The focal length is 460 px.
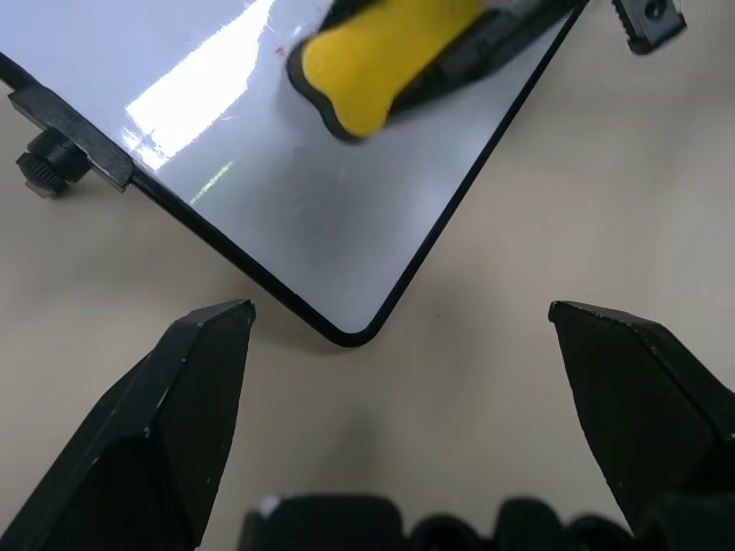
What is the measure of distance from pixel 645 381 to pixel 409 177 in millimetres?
117

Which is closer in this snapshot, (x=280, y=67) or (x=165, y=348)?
(x=165, y=348)

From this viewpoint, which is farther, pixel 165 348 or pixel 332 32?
pixel 332 32

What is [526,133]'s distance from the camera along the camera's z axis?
0.206 meters

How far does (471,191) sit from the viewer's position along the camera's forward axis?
19.4 cm

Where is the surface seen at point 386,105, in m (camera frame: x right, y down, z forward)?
(0.006, -0.054, 0.143)

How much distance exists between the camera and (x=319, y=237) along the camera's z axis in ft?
0.505

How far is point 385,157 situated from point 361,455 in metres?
0.104

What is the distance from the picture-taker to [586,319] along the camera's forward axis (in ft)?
0.301

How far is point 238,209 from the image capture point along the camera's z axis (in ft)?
0.463

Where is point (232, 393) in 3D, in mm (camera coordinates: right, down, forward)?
(-27, 23, 90)

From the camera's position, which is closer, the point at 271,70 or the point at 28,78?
the point at 28,78

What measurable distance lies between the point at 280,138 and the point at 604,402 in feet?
0.390

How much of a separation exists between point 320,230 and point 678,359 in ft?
0.360

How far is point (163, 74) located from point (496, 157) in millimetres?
136

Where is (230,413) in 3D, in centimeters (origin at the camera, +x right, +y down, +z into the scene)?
(-2.7, 2.6, 8.7)

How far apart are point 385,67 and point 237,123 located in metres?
0.049

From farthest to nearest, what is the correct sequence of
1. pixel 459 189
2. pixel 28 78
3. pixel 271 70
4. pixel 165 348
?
pixel 459 189 > pixel 271 70 > pixel 28 78 > pixel 165 348

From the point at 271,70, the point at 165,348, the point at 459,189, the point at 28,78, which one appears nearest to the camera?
the point at 165,348

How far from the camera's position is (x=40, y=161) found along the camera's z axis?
0.114 meters

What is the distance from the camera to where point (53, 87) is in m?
0.118

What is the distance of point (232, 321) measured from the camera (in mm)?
91

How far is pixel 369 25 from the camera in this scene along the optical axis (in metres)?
0.136
